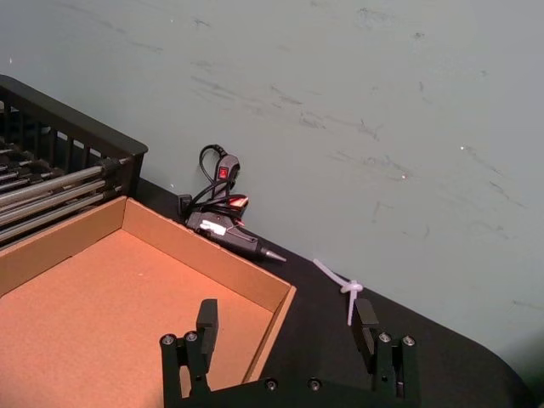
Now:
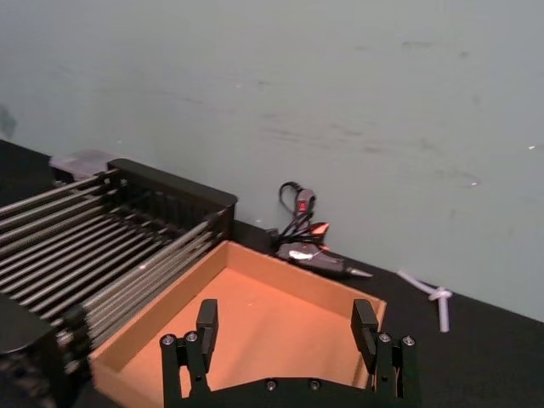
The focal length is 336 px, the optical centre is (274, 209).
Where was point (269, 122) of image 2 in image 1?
[201, 72]
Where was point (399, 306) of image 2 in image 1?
[309, 294]
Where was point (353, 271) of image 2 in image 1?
[267, 253]
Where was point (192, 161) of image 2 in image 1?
[101, 102]
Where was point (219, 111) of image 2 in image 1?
[143, 47]
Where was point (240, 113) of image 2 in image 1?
[169, 54]
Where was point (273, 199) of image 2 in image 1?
[192, 165]
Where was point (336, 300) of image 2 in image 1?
[244, 280]
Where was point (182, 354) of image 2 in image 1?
on the gripper
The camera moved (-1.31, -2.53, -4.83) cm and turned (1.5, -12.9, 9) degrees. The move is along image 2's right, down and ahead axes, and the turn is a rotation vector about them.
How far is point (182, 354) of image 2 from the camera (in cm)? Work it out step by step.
In image 1: it moves with the camera, so can't triangulate
Depth by eye ≈ 15.4 cm
